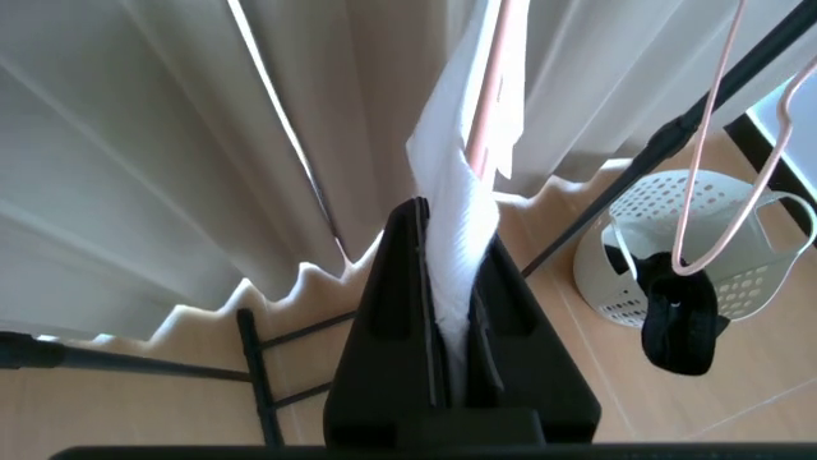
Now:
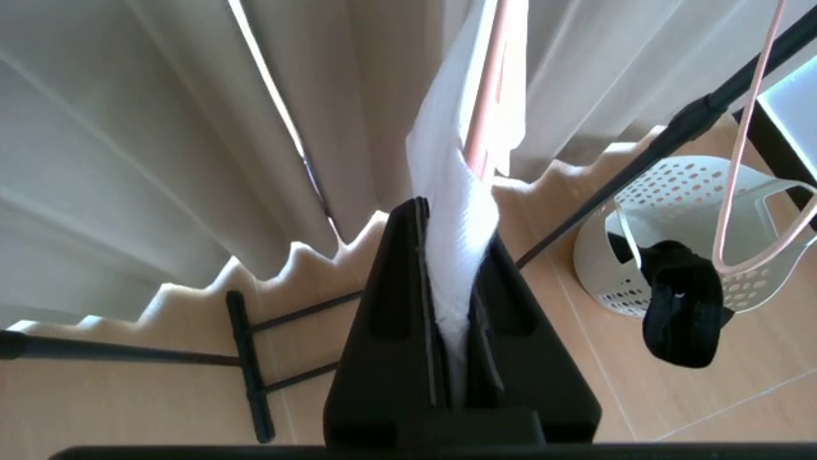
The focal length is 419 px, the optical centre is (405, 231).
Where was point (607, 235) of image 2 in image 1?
[603, 247]
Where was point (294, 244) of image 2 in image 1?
[302, 265]
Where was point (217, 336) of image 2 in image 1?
[229, 355]
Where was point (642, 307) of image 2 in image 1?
[641, 317]
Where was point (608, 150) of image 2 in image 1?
[604, 166]
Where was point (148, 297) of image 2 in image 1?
[161, 317]
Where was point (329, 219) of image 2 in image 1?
[336, 238]
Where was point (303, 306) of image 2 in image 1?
[311, 322]
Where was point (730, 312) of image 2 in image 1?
[726, 320]
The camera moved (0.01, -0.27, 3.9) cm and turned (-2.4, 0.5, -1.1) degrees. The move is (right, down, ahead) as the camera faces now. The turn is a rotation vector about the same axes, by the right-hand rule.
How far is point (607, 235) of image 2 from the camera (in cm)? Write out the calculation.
In image 1: (603, 247)
Lens distortion: small
Without the rotation = (603, 247) rotated by (2.4, -0.5, 1.1) degrees = (598, 233)
Shift in x = 598 − 607 = -9 px, too small to triangulate
Depth ≈ 94.7 cm
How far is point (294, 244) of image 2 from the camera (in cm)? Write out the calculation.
In image 1: (302, 265)
Lens distortion: small
Without the rotation = (302, 265) rotated by (2.4, -0.5, 1.1) degrees = (298, 245)
Shift in x = 298 − 294 = 4 px, too small to triangulate
Depth ≈ 123.7 cm
